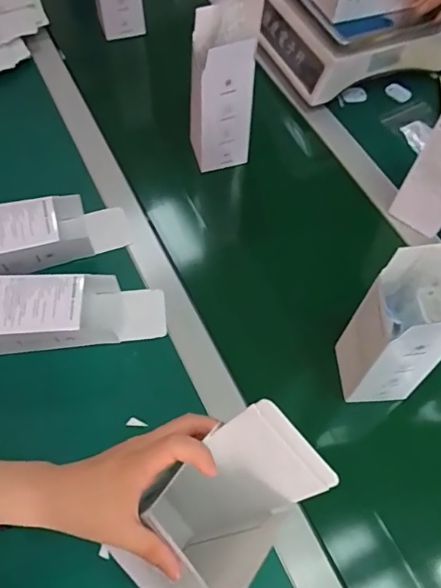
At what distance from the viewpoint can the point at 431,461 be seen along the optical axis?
75.2cm

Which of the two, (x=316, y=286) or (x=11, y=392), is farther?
(x=316, y=286)

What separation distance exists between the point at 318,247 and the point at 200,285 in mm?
303

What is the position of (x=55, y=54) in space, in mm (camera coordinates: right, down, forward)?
(-282, -407, 863)

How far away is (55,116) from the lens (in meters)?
0.828

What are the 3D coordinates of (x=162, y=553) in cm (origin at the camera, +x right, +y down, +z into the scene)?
(-3.8, 17.4, 32.2)

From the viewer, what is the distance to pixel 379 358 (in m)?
0.453

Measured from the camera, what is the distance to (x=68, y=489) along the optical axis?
0.329 m

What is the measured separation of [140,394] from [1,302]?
183 millimetres

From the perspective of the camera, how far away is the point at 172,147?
1129 mm

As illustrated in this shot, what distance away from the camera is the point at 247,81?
0.618m

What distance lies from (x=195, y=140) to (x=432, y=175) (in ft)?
1.034

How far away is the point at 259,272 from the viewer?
3.752 ft

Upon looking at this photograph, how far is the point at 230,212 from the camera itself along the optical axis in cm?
103.2

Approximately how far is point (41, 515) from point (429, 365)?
0.365m

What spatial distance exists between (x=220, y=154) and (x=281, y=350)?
607 mm

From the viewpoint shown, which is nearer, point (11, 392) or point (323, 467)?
point (323, 467)

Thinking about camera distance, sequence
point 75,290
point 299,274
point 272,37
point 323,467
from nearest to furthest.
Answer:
point 323,467 < point 75,290 < point 272,37 < point 299,274

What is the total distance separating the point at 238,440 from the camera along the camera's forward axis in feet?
1.110

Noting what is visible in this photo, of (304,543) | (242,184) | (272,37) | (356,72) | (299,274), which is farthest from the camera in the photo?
(299,274)

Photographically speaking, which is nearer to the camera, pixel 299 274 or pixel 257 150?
pixel 257 150

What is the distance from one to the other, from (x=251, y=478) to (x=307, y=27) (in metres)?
0.788

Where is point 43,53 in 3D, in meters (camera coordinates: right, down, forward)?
(-0.299, -0.406, 0.855)
